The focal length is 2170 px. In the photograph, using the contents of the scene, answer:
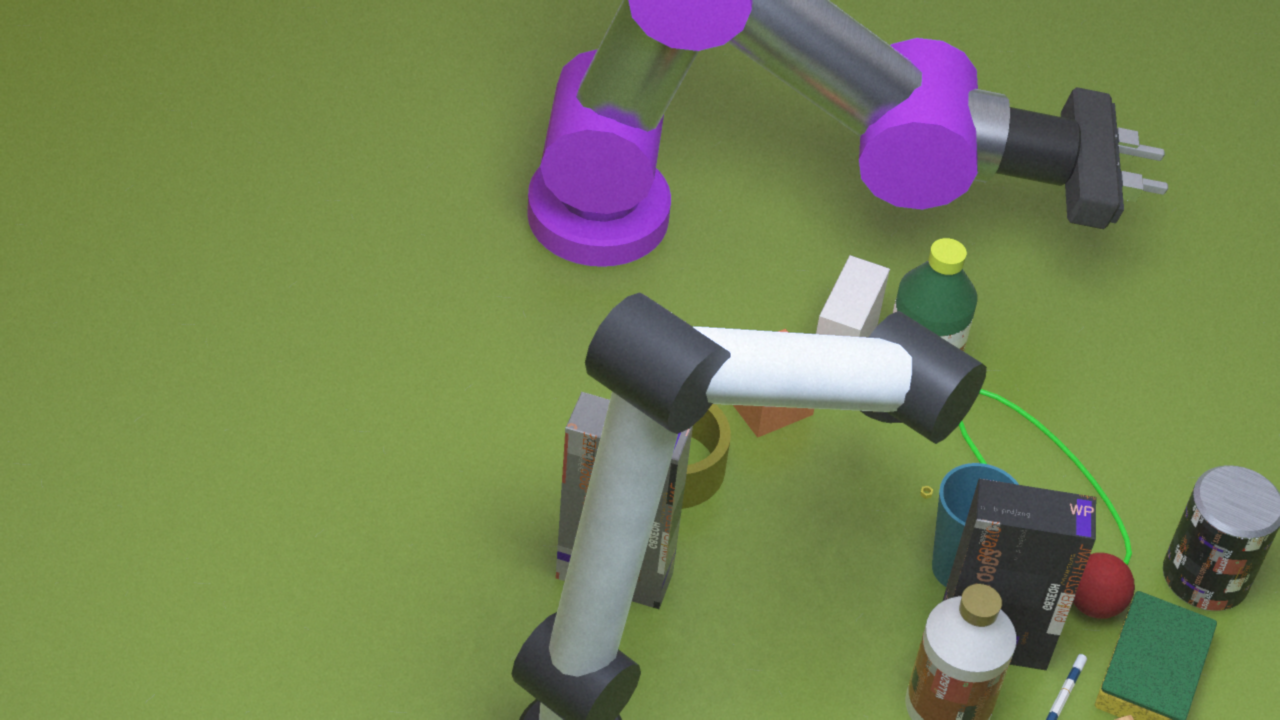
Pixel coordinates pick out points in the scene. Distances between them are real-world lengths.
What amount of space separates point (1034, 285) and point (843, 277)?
0.766 ft

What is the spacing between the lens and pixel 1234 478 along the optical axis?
5.788ft

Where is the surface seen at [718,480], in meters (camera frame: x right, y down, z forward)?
(0.067, 0.103, 1.848)

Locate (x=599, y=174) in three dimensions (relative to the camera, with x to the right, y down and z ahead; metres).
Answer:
(-0.036, -0.167, 1.949)

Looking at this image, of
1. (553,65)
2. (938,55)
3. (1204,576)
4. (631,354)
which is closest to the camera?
(631,354)

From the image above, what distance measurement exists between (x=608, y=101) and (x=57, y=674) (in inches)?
26.53

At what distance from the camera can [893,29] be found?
2.285m

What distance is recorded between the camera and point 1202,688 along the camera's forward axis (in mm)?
1759

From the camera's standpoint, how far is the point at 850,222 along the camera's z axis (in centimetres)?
208.8

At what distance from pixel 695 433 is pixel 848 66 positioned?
0.343 m

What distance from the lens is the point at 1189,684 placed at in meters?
1.724

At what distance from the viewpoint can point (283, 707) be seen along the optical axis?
1.689 m

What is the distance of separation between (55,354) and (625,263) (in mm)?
522

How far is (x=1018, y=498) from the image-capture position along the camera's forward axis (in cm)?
164.6

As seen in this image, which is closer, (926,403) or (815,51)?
(926,403)

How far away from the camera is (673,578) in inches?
70.70
